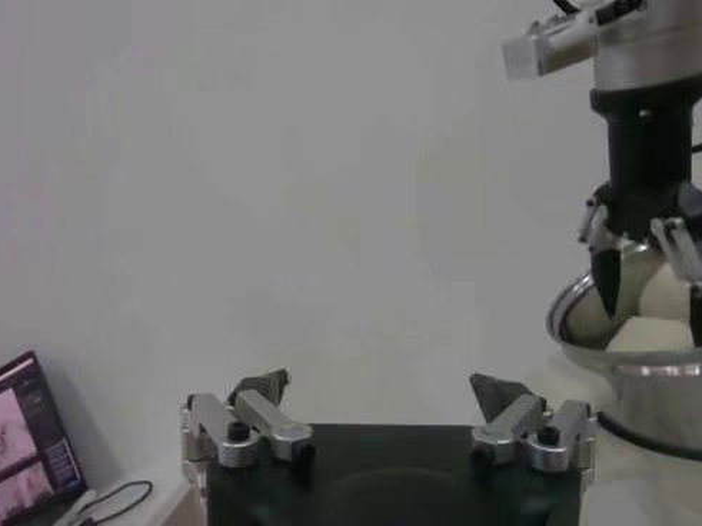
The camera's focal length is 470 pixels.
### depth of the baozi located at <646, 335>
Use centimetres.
The z-distance from the camera to the baozi located at <646, 335> is 35.2 cm.

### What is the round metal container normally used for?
Holding or cooking food

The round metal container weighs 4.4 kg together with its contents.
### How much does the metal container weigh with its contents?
It weighs 4.4 kg with its contents.

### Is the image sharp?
No, the image is somewhat soft and grainy.

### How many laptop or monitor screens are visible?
Just one

